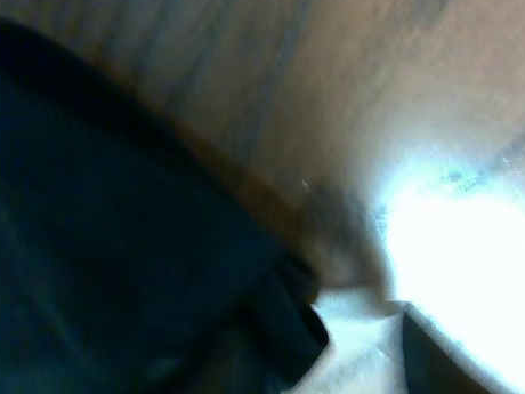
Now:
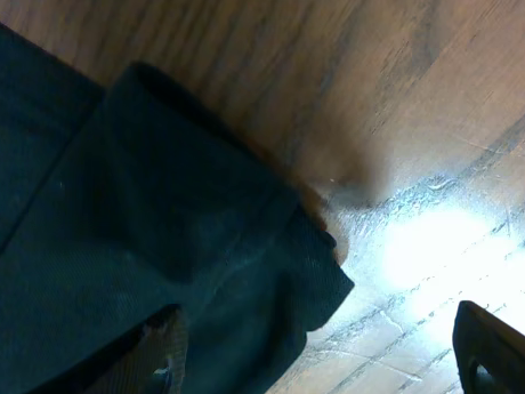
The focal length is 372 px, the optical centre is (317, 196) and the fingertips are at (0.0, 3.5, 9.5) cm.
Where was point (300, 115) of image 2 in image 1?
[253, 93]
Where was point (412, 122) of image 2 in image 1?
[417, 96]
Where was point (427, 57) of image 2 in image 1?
[436, 0]
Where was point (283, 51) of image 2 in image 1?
out of view
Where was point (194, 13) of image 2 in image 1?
out of view
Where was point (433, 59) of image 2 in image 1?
[445, 3]
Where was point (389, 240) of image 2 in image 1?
[390, 260]
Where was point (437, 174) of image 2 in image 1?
[453, 169]
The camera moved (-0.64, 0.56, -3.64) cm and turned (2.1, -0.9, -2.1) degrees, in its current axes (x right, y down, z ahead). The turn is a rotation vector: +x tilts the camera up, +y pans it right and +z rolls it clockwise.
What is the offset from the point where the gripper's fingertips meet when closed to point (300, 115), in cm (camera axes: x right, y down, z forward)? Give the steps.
In image 1: (253, 93)
Lens distortion: small
With the camera's turn undone = (253, 93) rotated by (-2.1, 0.9, 2.1) degrees = (263, 106)
Shift in x = 263 − 300 = -37 px
Pixels from centre = 263 − 317 = -54 px
Depth = (focal length × move right − pixels from centre × move ahead) / shift = (372 × (-0.64) − (-54) × (-3.64)) / (-37) = (-238.08 − 196.56) / (-37) = -434.64 / (-37) = 11.7 cm
Right of the camera = (x − centre x) × depth / focal length = (300 − 317) × 11.7 / 372 = -0.5 cm
Down from the camera = (y − centre y) × depth / focal length = (115 − 196) × 11.7 / 372 = -2.5 cm
Offset = (right, down, depth) − fingertips = (-0.5, -2.5, 11.7) − (0.0, 3.5, 9.5) = (-0.5, -6.0, 2.2) cm
Between the fingers? no
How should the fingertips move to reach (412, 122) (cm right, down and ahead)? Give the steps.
In image 1: (417, 96)
Lens distortion: small
With the camera's turn undone = (417, 96) rotated by (-2.1, 0.9, 2.1) degrees = (426, 114)
Shift in x = 426 − 412 = 14 px
Pixels from centre = 426 − 317 = 109 px
Depth = (focal length × move right − pixels from centre × move ahead) / shift = (372 × (-0.64) − 109 × (-3.64)) / 14 = (-238.08 − (-396.76)) / 14 = 158.68 / 14 = 11.3 cm
Right of the camera = (x − centre x) × depth / focal length = (412 − 317) × 11.3 / 372 = 2.9 cm
Down from the camera = (y − centre y) × depth / focal length = (122 − 196) × 11.3 / 372 = -2.2 cm
Offset = (right, down, depth) − fingertips = (2.9, -2.2, 11.3) − (0.0, 3.5, 9.5) = (2.9, -5.7, 1.8) cm
Between the fingers? no
